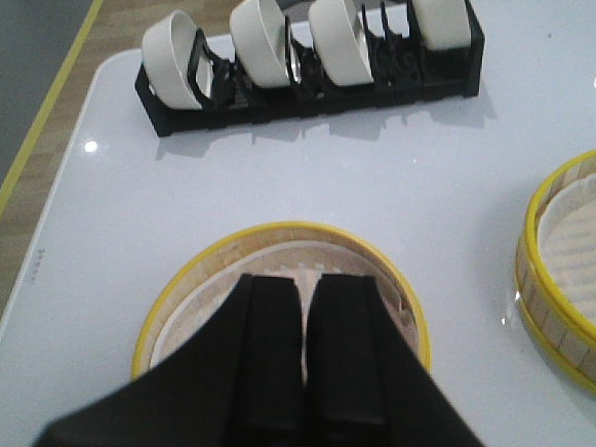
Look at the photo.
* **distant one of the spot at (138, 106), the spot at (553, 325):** spot at (138, 106)
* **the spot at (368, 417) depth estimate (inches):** 2.9
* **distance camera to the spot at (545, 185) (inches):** 16.4
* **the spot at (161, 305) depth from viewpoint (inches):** 16.3
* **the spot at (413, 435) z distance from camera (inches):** 2.8
